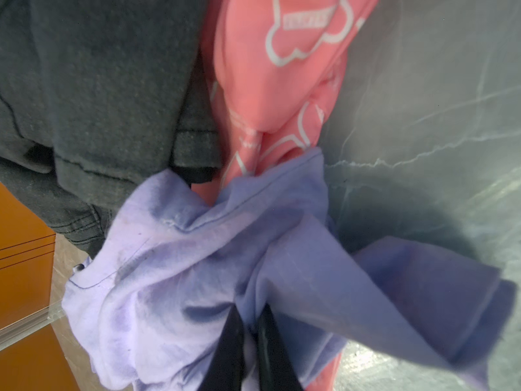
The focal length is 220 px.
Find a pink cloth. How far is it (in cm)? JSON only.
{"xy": [273, 46], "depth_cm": 7.1}
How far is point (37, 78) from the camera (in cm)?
8.9
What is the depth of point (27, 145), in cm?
12.6
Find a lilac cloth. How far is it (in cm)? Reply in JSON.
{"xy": [186, 258], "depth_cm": 9.4}
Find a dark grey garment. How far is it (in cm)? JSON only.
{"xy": [84, 88], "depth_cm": 7.4}
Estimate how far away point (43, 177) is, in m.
0.168
